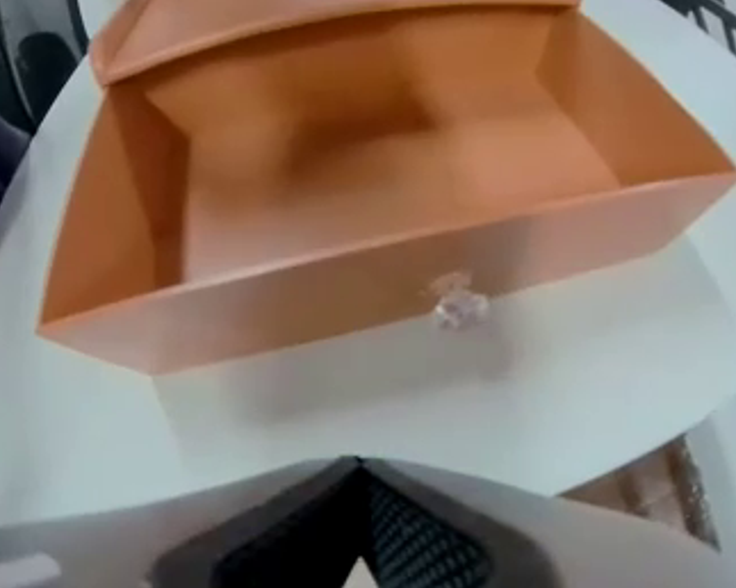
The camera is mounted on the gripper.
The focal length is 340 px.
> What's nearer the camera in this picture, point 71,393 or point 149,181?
Point 71,393
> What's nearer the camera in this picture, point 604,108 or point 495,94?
Point 604,108
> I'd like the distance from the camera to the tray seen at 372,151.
16.7 centimetres
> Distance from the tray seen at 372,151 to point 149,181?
11.5 centimetres
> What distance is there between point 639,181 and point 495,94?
9.6 centimetres
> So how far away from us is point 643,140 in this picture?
12.6 centimetres
